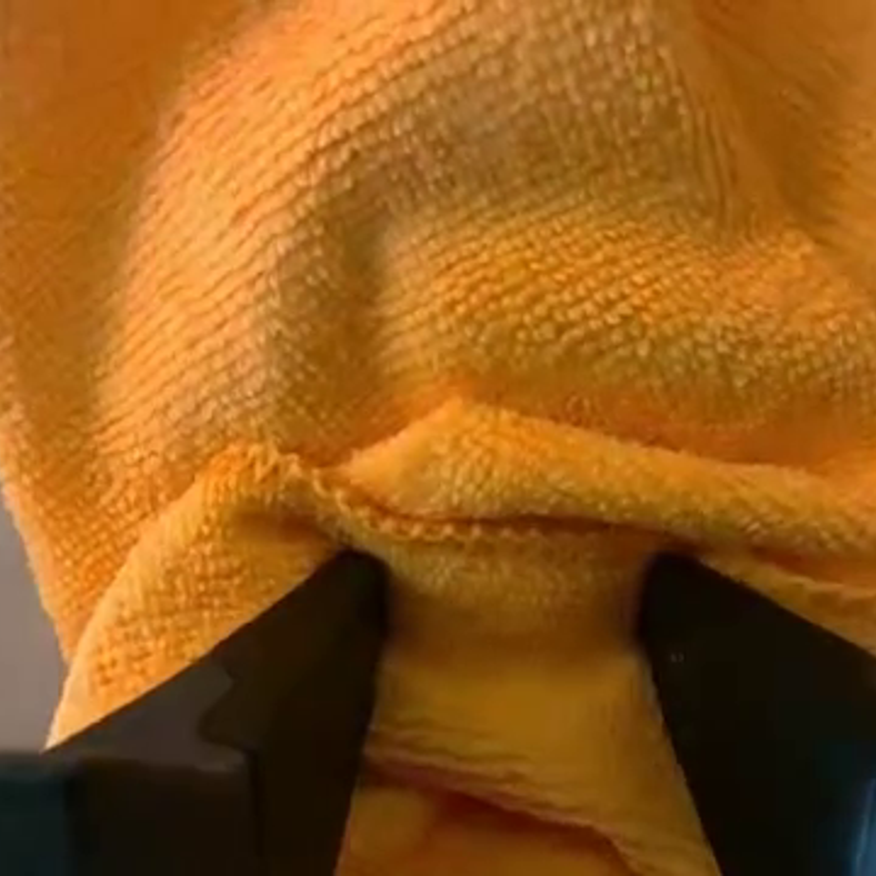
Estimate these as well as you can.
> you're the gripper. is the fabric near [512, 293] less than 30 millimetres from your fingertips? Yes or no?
No
